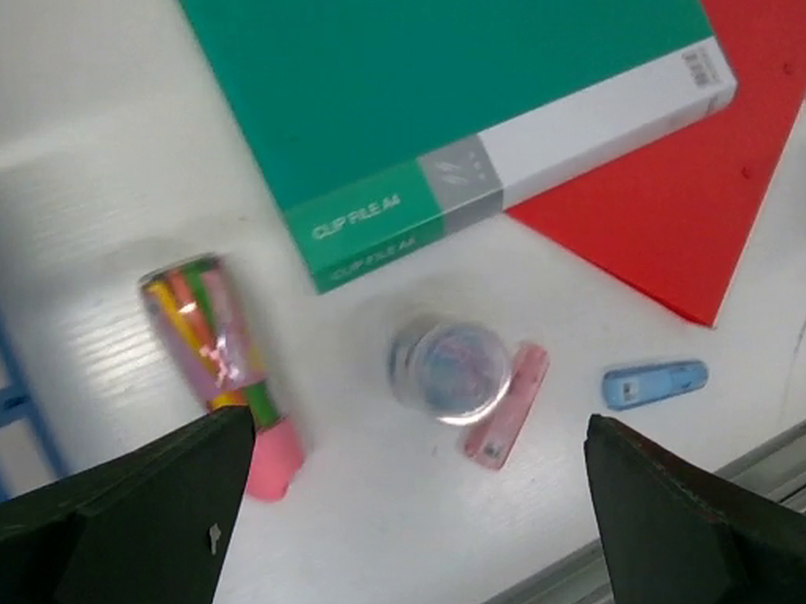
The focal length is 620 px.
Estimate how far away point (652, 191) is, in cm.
42.1
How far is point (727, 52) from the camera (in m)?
0.435
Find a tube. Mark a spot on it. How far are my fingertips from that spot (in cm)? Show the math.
Where the fingertips would meet: at (414, 425), depth ≈ 14.9 cm
Tube: at (220, 358), depth ≈ 30.6 cm
Forward = object depth − fingertip depth = 30.6 − 14.9 = 15.7 cm
Right of the fingertips ≈ -10.3 cm
Down from the fingertips ≈ -1.5 cm
Distance = √(forward² + right² + down²) = √(15.7² + (-10.3)² + (-1.5)²) = 18.8 cm
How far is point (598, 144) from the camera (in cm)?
39.0
